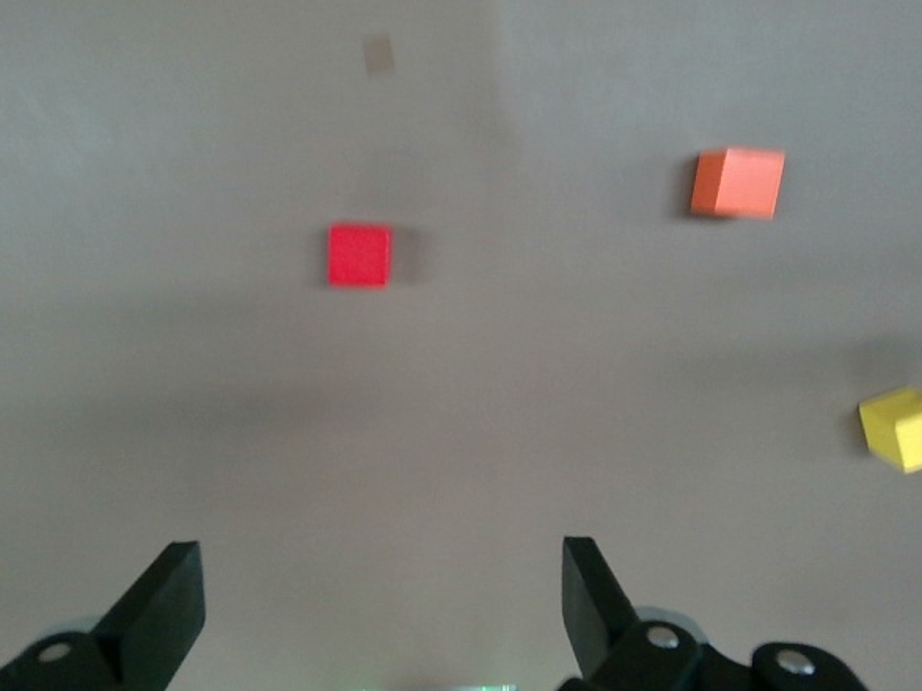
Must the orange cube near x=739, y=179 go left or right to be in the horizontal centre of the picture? left
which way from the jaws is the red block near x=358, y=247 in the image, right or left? left
